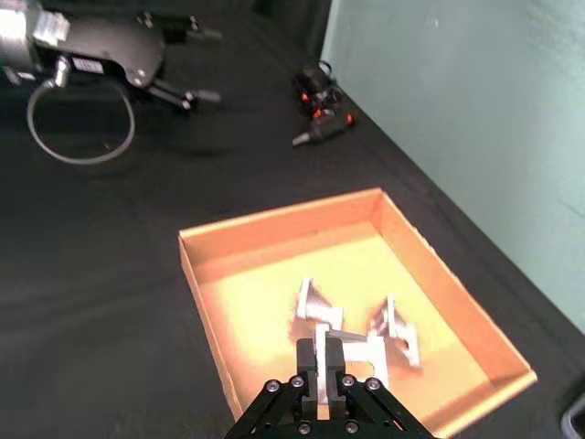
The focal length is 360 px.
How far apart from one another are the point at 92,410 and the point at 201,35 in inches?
12.75

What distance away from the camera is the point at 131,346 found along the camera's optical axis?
10.00 inches

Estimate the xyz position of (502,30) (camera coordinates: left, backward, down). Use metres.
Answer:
(-0.359, -0.607, -0.323)

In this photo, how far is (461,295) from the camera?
0.298 metres

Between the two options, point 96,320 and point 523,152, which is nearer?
point 96,320

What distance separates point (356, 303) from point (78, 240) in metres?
0.243

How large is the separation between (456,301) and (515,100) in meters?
0.477

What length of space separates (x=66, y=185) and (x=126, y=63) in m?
0.131

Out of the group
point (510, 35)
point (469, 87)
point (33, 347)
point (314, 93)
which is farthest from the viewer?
point (469, 87)

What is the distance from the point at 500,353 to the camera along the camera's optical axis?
276 millimetres

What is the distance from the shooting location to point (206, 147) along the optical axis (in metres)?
0.417

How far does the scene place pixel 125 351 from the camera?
0.251 meters

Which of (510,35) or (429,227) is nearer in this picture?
(429,227)

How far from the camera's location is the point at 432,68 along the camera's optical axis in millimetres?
748

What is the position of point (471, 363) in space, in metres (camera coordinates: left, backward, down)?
(-0.148, -0.294, 0.118)

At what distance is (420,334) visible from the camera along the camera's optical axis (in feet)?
0.992

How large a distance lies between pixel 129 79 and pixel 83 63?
41mm

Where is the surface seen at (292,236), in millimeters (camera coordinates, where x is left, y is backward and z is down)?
(0, -344, 15)

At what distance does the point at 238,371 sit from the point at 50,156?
0.946 ft

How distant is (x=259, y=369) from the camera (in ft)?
0.848

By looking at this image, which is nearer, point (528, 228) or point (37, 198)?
point (37, 198)

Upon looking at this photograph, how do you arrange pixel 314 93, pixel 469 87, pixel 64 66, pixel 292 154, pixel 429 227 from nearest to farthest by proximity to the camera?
1. pixel 64 66
2. pixel 429 227
3. pixel 292 154
4. pixel 314 93
5. pixel 469 87

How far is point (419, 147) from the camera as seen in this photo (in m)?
0.829
